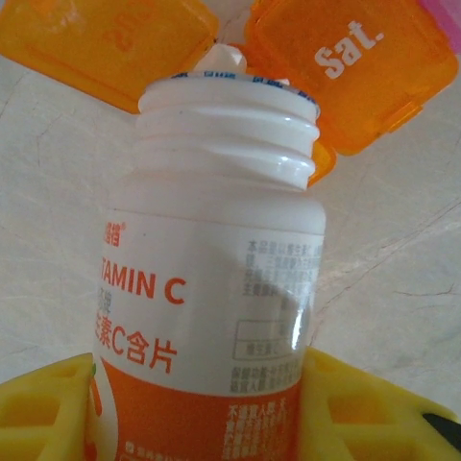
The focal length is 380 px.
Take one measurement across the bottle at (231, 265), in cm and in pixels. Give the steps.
True size ≈ 4.2 cm
Opposite edges: (104, 250), (316, 276)
Size in pixels = √((316 − 104)² + (276 − 250)²) = 214 px
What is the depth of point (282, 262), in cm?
6.6
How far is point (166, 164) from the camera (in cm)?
6.8
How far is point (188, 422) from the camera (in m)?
0.063
